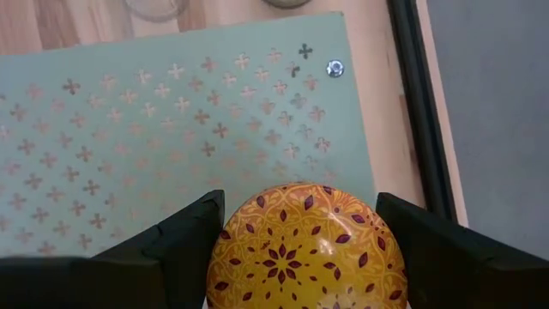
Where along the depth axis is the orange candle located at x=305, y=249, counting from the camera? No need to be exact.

It's about 0.08 meters away.

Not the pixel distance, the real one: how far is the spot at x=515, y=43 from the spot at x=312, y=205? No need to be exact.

Straight line: 1.57 meters.

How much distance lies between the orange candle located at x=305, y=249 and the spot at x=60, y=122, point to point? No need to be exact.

They're about 0.12 meters apart.

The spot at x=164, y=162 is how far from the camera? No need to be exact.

It's about 0.13 meters away.

